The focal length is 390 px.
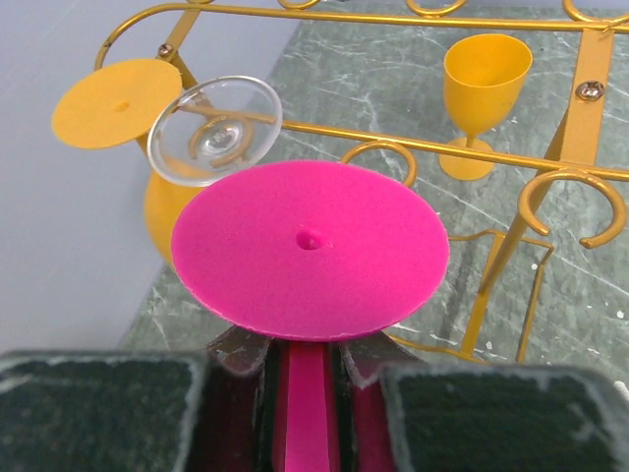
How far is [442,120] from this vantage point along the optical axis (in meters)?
0.581

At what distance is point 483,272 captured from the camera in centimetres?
45.8

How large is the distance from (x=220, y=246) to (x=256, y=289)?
0.056ft

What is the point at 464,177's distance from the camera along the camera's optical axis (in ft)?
1.731

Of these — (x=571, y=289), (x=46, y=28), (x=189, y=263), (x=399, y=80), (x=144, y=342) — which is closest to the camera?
(x=189, y=263)

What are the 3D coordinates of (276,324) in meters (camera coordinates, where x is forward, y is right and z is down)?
(0.083, -0.008, 0.019)

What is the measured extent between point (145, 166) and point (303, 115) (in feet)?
0.895

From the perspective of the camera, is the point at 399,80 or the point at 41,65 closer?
the point at 41,65

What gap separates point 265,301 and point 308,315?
1.0cm

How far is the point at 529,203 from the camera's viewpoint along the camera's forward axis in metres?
0.142

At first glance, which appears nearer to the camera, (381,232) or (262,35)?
(381,232)

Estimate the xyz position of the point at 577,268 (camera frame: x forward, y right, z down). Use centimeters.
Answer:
(44.4, 30.7, 3.5)

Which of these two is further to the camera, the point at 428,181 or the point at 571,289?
the point at 428,181

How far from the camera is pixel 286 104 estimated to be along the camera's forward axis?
66.8 cm

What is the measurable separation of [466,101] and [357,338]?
1.290 feet

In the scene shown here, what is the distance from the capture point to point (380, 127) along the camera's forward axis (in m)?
0.601

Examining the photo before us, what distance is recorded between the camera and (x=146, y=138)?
21.1 cm

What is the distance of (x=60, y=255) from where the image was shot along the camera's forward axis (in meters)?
0.424

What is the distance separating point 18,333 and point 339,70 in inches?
23.78

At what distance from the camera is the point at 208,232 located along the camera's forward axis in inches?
4.04

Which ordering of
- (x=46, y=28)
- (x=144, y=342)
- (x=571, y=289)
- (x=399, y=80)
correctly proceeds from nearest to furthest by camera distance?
1. (x=46, y=28)
2. (x=571, y=289)
3. (x=144, y=342)
4. (x=399, y=80)

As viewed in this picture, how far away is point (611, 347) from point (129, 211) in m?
0.582

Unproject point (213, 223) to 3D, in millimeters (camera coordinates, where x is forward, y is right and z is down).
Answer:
(105, -27, -4)
